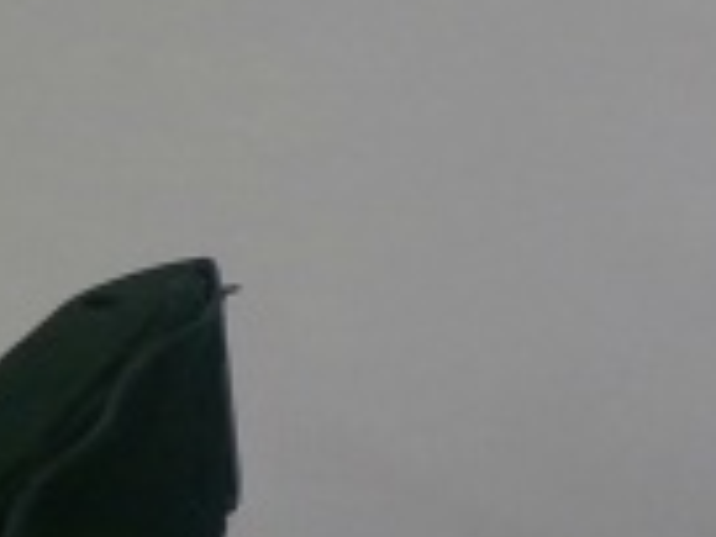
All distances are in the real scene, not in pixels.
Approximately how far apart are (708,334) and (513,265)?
0.04 meters

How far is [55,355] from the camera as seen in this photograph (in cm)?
8.2

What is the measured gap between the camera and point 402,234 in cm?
20.2

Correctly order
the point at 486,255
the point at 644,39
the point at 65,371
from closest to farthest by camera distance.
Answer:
the point at 65,371 < the point at 486,255 < the point at 644,39

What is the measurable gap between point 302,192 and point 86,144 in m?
0.05

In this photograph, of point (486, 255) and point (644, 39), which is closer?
point (486, 255)

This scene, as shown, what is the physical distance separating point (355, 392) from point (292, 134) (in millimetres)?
65

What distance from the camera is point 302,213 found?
21.1 cm

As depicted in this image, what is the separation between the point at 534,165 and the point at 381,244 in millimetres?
32

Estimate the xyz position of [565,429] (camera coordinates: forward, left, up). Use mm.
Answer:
(168, -31, -24)

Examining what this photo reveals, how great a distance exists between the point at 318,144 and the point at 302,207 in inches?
0.67

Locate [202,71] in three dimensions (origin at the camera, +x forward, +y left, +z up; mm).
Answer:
(247, 31, 41)

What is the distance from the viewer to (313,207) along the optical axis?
0.694 ft

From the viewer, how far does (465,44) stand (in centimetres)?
23.4

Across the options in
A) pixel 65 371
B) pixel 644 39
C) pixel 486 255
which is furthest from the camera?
pixel 644 39

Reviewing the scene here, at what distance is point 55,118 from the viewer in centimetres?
24.6

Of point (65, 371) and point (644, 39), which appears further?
point (644, 39)

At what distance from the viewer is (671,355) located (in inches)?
6.76

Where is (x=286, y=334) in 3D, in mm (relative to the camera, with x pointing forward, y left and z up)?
(192, 10, -11)

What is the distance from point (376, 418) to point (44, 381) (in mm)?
102

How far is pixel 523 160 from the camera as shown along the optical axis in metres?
0.21

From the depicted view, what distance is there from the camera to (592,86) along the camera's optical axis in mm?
218
